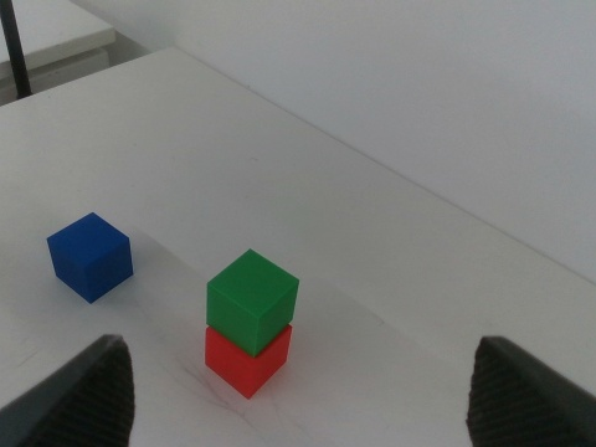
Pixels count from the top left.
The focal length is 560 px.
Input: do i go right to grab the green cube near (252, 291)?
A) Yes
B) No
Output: B
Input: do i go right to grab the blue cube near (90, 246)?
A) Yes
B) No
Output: B
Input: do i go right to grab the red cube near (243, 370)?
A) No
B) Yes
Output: A
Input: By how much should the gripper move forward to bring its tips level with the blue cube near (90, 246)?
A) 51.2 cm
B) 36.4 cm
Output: B
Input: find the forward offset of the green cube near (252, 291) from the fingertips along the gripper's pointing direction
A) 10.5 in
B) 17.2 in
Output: A
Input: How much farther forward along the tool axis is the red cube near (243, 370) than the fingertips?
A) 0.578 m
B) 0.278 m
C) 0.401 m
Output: B
